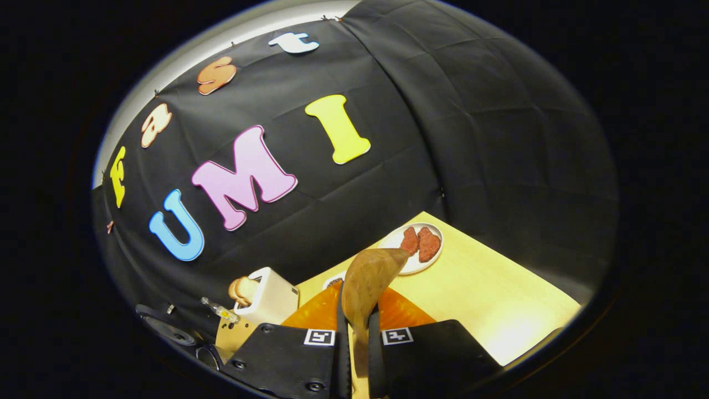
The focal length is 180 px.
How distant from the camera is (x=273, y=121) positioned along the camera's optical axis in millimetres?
557

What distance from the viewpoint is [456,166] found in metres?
0.73

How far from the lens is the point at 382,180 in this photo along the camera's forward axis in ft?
2.44

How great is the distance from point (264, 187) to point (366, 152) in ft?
1.43

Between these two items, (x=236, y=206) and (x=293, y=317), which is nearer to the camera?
(x=293, y=317)

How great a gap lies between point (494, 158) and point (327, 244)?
83.5 cm

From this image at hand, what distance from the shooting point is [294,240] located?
2.178 feet

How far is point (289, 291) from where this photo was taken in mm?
500

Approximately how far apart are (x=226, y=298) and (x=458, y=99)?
1.50 meters

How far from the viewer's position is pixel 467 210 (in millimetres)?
813

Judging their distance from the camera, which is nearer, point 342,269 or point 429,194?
point 342,269

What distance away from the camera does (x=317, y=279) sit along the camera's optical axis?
58.4cm

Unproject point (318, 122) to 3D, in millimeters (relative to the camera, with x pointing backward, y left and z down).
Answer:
(-616, 147, -365)

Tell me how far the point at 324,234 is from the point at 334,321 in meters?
0.64

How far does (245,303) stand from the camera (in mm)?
344

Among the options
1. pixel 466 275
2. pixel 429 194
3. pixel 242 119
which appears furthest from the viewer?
pixel 429 194

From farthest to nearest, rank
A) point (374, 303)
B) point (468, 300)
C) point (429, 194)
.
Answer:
point (429, 194) → point (468, 300) → point (374, 303)

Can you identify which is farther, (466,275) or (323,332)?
(466,275)

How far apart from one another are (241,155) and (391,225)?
0.72 m

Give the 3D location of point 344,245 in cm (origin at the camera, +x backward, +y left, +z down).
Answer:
(-73.5, 4.9, 20.1)

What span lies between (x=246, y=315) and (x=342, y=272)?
0.36 metres

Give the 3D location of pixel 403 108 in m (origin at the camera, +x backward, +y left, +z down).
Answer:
(-0.719, -0.229, -0.527)

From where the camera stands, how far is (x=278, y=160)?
23.41 inches
